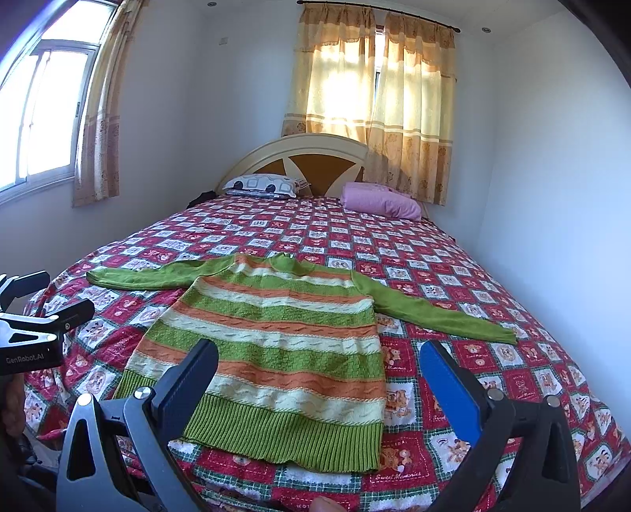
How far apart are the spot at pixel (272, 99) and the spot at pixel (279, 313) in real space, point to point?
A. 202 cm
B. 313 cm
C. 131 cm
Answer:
A.
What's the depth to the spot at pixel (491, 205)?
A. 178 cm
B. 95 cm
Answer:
A.
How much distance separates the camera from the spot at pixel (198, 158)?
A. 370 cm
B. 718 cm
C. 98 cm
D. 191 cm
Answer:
D.
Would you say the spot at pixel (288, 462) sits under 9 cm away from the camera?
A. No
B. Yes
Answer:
A.
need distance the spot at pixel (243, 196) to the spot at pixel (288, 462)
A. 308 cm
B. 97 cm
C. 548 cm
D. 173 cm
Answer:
D.
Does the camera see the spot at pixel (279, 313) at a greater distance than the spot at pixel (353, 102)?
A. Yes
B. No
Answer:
B.
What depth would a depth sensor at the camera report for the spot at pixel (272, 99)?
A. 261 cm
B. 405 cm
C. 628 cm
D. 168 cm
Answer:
D.
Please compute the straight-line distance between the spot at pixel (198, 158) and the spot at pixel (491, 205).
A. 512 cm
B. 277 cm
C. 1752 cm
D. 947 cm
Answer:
B.
